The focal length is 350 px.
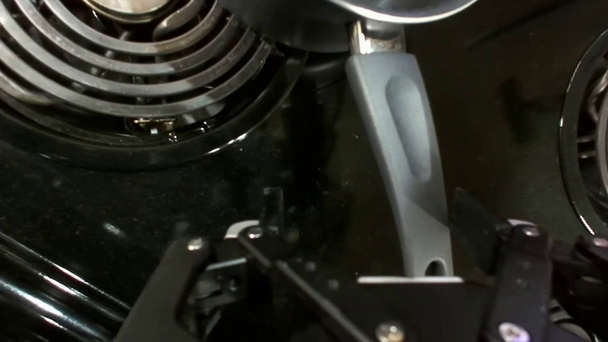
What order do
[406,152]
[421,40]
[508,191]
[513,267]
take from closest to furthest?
[513,267] < [406,152] < [421,40] < [508,191]

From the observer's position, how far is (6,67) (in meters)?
0.18

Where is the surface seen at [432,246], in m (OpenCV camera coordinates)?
(0.058, 0.034, 0.159)

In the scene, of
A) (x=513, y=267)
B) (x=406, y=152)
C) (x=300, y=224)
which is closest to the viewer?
(x=513, y=267)

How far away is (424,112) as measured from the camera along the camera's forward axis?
16.3cm

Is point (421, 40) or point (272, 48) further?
point (421, 40)

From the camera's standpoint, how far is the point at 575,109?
0.31m

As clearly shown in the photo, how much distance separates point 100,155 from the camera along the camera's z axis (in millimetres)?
204

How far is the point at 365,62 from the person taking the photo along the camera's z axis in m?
0.15

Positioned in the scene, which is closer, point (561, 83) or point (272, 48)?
point (272, 48)

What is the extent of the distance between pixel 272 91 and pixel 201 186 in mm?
79

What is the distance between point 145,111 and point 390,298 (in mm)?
173

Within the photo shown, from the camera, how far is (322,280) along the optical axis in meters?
0.09

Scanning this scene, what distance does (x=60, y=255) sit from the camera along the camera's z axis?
0.665 ft

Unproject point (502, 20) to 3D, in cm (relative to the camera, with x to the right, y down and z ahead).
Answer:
(16.2, -12.5, 28.9)

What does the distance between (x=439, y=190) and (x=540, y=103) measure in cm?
21.0

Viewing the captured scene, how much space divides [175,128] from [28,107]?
0.08 metres

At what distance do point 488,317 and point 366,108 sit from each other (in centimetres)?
10.1

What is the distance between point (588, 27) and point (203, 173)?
14.17 inches

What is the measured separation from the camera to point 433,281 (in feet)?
0.32

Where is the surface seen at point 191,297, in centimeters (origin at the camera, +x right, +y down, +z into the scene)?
(-2.9, 3.2, 8.8)

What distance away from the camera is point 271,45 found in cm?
22.4

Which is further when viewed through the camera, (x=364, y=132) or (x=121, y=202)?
(x=364, y=132)
